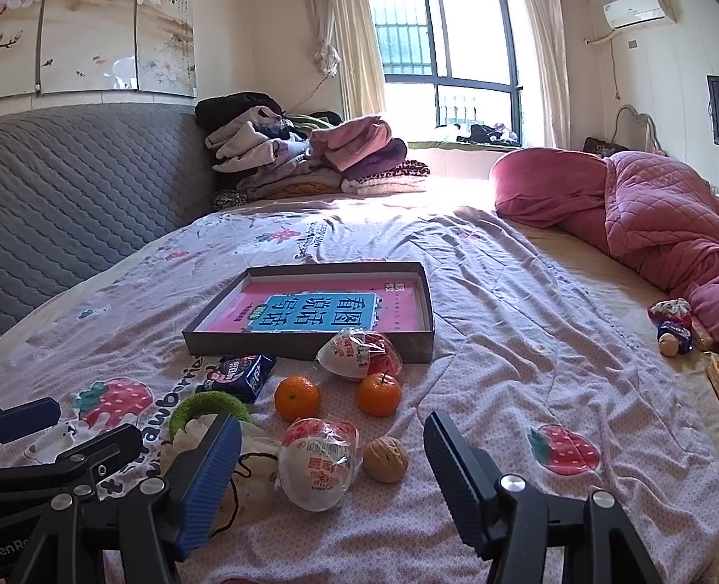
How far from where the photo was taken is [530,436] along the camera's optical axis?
22.8 centimetres

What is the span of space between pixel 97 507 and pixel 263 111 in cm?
170.0

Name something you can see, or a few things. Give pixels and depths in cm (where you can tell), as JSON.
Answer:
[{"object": "walnut", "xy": [386, 459], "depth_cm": 21.3}, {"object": "shallow dark box", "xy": [305, 351], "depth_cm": 35.9}, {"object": "pink quilt", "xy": [666, 232]}]

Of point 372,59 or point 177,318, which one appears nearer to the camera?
point 177,318

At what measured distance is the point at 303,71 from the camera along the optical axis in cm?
245.0

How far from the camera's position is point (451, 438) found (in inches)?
3.69

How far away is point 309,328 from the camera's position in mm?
419

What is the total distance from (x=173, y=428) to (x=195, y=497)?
220 millimetres

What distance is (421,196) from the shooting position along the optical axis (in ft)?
3.828

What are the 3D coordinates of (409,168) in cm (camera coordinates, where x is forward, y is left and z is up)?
(140.1, -22.3, 54.7)

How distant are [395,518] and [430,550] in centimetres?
3.4

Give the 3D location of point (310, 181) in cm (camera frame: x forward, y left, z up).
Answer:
(142.0, 21.0, 49.3)

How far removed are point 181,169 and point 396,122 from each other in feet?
8.399

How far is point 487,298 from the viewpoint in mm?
462

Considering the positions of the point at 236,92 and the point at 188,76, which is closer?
the point at 188,76

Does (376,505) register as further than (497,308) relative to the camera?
No

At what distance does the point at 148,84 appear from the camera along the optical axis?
1189 mm

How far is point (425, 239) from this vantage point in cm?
73.2
